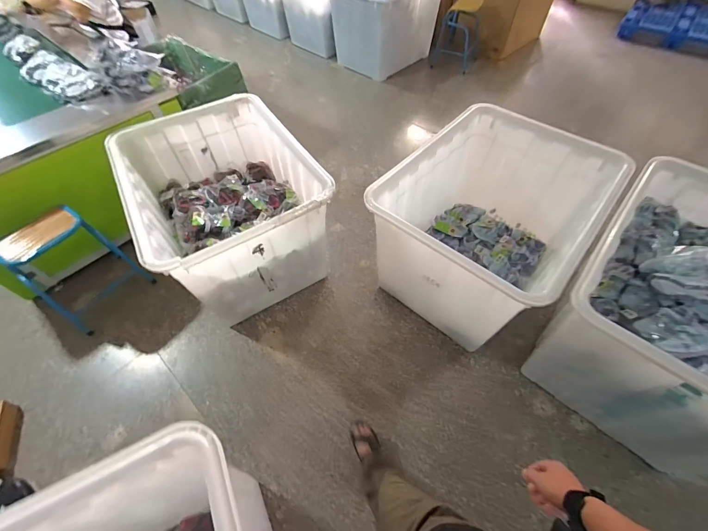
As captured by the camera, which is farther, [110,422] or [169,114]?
[169,114]

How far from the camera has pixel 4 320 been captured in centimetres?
170.3

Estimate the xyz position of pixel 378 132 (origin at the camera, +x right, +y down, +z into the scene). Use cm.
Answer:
(19.7, -107.8, 259.0)

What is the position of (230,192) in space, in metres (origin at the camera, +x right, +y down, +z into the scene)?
(-0.642, -0.378, 1.657)

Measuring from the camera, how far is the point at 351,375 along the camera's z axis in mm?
1504

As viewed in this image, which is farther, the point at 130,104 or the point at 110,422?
the point at 130,104

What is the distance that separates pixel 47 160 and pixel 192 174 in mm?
631

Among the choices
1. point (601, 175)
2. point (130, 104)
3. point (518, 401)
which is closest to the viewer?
point (601, 175)

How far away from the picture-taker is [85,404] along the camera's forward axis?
4.731ft

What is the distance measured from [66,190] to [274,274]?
1.262m

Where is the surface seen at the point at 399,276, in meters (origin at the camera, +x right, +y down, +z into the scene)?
(0.220, 0.055, 1.540)

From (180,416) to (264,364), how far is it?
40.4 cm

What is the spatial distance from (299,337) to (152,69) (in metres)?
1.532

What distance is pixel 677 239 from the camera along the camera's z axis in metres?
1.189

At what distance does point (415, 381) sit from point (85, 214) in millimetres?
2053

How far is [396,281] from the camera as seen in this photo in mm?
1577

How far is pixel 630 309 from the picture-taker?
3.648 feet

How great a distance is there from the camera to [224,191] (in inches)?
65.18

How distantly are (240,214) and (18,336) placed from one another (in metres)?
1.331

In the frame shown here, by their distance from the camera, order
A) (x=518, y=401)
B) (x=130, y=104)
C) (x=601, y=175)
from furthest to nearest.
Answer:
1. (x=130, y=104)
2. (x=518, y=401)
3. (x=601, y=175)

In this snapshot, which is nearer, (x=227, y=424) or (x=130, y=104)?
(x=227, y=424)

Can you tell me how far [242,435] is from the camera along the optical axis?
135.9 cm

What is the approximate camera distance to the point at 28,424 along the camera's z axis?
1.396 metres
